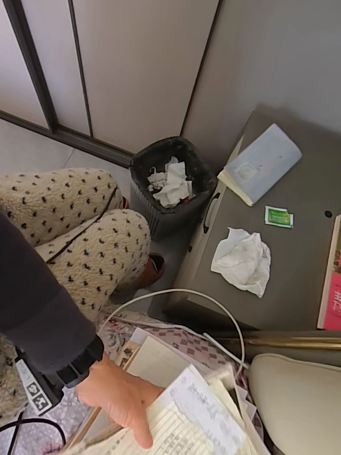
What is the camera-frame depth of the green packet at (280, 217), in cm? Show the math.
Opposite edges: (264, 215), (293, 219)
True size parallel to the image plane ≈ 6.1 cm
Size in pixels = √((293 - 264)² + (219 - 215)²) = 29 px
Focal length ≈ 270 px
Depth = focal length × true size / size in pixels = 270 × 6.1 / 29 = 56.8 cm
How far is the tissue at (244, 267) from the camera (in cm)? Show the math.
Opposite edges: (215, 250), (270, 273)
True size parallel to the image plane ≈ 11.2 cm
Size in pixels = √((270 - 215)² + (273 - 250)²) = 60 px
Depth = focal length × true size / size in pixels = 270 × 11.2 / 60 = 50.4 cm
